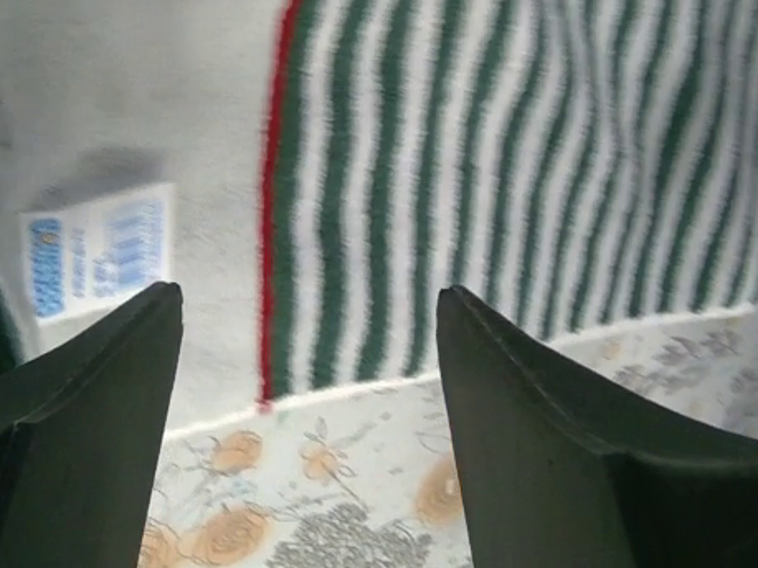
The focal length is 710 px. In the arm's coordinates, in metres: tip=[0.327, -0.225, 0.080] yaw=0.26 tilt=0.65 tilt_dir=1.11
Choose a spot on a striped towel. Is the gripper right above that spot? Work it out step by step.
Striped towel: at (454, 42)
Spot straight below the gripper: (211, 197)
Offset right in the picture ≈ 0.087 m
Offset up in the picture ≈ 0.036 m
Picture right, in the arm's axes = (cos(yaw), sin(yaw)) = (cos(0.26), sin(0.26)) = (0.966, 0.257)
Picture up, in the arm's axes = (-sin(yaw), cos(yaw)) = (-0.257, 0.966)
Move = offset right × picture right + offset up × picture up = 0.087 × (0.966, 0.257) + 0.036 × (-0.257, 0.966) = (0.075, 0.057) m
New position = tip + move = (0.327, -0.225) + (0.075, 0.057) = (0.402, -0.168) m
Distance to move = √(0.075² + 0.057²) = 0.094 m
Lined up (within 0.02 m)? 0.094 ≥ 0.02, so no
